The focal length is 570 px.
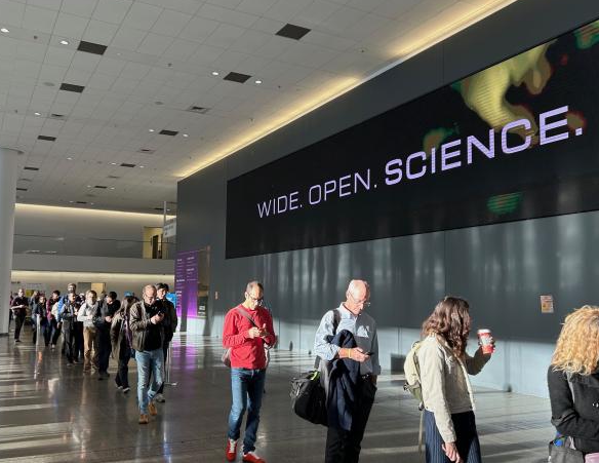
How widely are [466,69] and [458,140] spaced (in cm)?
123

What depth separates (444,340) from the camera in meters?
3.01

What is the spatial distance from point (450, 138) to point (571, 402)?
25.6 ft

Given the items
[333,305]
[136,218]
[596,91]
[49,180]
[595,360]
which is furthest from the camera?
[136,218]

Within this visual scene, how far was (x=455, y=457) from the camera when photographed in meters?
2.82

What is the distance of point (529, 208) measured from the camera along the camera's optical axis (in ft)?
28.3

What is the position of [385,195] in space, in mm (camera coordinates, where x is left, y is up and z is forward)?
(-1733, 724, 11629)

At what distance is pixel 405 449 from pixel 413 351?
254 cm

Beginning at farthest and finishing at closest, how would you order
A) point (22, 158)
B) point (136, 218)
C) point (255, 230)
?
point (136, 218), point (22, 158), point (255, 230)

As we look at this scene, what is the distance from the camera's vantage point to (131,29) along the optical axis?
414 inches

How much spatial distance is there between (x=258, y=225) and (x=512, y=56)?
9302 millimetres

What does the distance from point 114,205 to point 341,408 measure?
97.5 ft

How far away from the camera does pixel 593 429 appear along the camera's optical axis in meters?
2.68

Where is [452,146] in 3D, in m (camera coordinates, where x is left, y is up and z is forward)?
(-2.66, 1.47, 9.99)

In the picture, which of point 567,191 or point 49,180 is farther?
point 49,180

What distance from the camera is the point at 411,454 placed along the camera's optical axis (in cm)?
514

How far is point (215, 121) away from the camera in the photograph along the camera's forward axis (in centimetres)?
1603

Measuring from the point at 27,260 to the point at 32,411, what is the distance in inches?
912

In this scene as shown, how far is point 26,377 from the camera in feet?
30.8

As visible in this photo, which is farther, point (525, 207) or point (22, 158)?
point (22, 158)

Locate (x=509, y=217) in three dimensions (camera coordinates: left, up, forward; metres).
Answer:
(-3.26, 0.22, 8.96)

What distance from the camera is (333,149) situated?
13.5m

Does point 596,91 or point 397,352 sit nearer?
point 596,91
